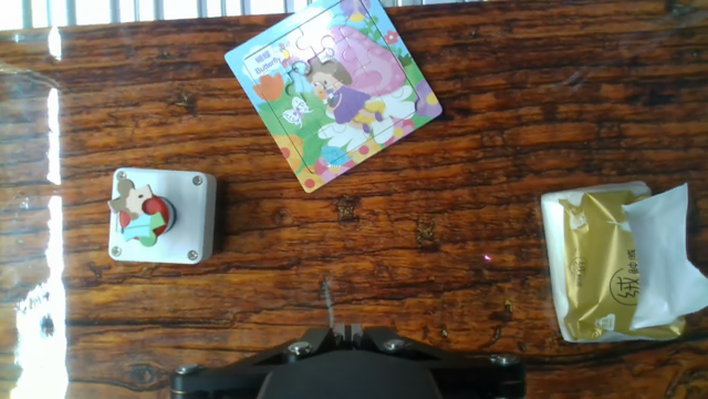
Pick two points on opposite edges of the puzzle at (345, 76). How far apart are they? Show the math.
Physical size ~ 14.5 cm
Endpoints: (266, 124), (401, 43)
Apparent size = sqrt((401 - 266)**2 + (124 - 43)**2) = 157 px
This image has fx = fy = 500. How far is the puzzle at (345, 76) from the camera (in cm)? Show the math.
Distance = focal length * physical size / apparent size = 500 * 14.5 / 157 = 46.2 cm
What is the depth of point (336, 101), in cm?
45.8
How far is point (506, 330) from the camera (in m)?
0.461
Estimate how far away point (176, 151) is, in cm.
45.8
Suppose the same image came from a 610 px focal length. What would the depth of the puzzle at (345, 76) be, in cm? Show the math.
Distance = focal length * physical size / apparent size = 610 * 14.5 / 157 = 56.3 cm
